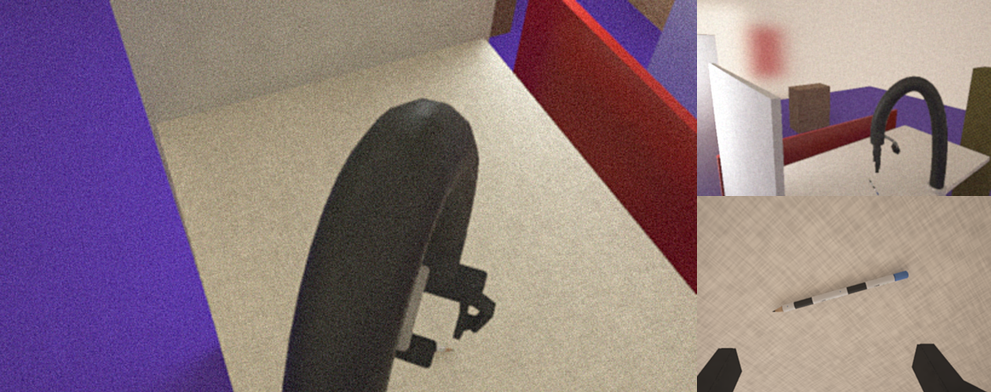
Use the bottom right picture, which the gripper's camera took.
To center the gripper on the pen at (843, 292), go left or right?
I'm going with right.
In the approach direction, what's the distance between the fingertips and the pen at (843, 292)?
9.1 centimetres ahead.
